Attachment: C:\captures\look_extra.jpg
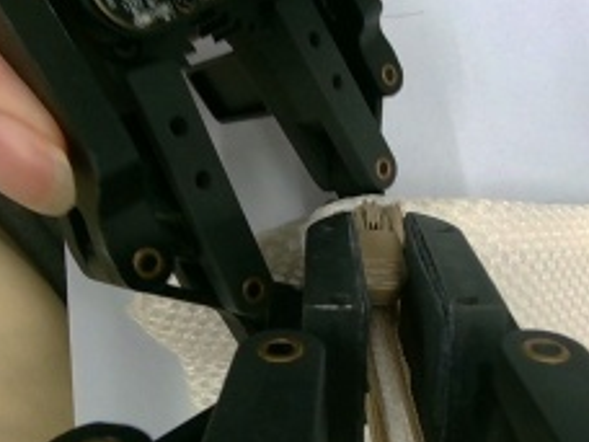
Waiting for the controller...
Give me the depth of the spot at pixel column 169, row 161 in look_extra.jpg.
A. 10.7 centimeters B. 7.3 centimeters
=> A. 10.7 centimeters
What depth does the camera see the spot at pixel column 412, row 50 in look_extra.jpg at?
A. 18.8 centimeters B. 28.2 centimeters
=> A. 18.8 centimeters
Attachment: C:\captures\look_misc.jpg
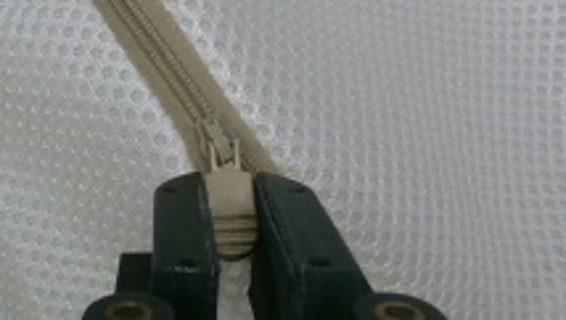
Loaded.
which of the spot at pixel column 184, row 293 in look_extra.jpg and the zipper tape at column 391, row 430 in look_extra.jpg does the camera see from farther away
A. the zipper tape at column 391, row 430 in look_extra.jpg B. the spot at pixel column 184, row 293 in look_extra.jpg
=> B. the spot at pixel column 184, row 293 in look_extra.jpg
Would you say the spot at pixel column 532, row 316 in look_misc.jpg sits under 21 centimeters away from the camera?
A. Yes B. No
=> A. Yes
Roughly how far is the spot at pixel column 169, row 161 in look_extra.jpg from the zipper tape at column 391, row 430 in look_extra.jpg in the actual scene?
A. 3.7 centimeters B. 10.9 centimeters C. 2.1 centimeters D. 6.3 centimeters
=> D. 6.3 centimeters
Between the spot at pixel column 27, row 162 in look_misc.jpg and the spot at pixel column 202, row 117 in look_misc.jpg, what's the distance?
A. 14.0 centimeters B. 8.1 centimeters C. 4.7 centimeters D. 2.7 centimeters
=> C. 4.7 centimeters
